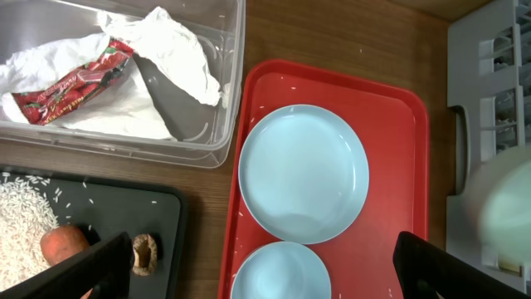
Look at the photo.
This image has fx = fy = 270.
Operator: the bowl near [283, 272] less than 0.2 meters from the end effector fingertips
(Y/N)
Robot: N
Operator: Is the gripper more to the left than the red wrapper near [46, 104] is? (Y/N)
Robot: N
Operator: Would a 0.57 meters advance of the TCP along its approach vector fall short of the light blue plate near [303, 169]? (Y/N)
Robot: N
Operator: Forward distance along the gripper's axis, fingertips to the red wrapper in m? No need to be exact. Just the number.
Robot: 0.20
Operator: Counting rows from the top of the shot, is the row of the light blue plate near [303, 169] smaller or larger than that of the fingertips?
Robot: smaller
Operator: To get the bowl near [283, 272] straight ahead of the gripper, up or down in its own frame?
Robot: down
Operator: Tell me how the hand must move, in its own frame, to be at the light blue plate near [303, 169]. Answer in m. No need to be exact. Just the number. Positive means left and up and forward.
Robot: [-0.05, -0.12, 0.25]
